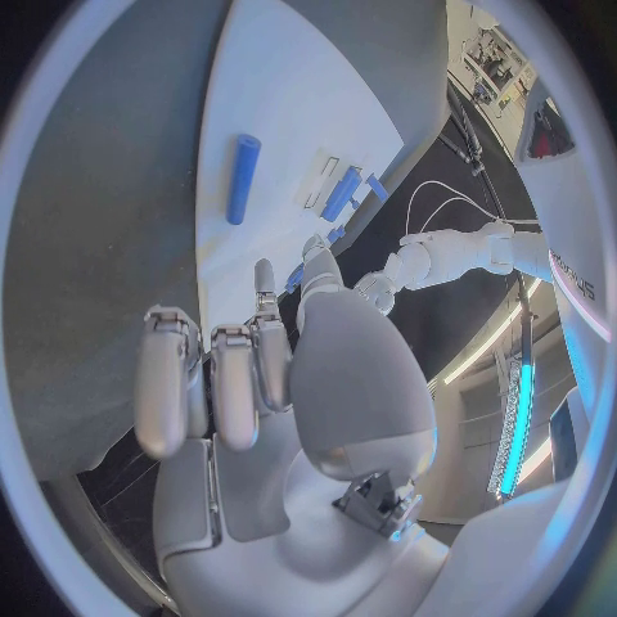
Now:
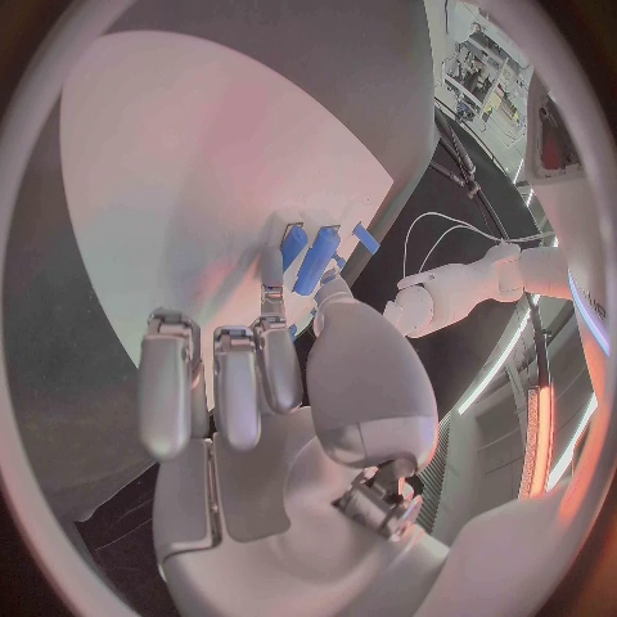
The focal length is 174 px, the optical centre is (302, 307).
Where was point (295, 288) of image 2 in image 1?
[322, 214]
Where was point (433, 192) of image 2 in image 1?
[439, 162]
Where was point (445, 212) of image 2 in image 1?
[448, 183]
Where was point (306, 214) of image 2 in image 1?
[338, 154]
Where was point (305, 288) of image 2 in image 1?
[331, 215]
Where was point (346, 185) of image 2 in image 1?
[368, 139]
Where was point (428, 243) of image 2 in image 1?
[430, 209]
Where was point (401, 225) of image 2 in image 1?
[406, 187]
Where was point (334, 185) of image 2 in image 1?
[360, 137]
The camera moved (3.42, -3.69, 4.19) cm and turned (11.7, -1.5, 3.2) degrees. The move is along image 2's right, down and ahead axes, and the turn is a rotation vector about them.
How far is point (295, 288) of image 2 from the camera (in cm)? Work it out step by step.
In image 1: (322, 214)
Lens distortion: too large to triangulate
Depth ≈ 17.5 cm
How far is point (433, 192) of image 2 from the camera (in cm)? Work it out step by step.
In image 1: (439, 162)
Lens distortion: too large to triangulate
Depth ≈ 49.8 cm
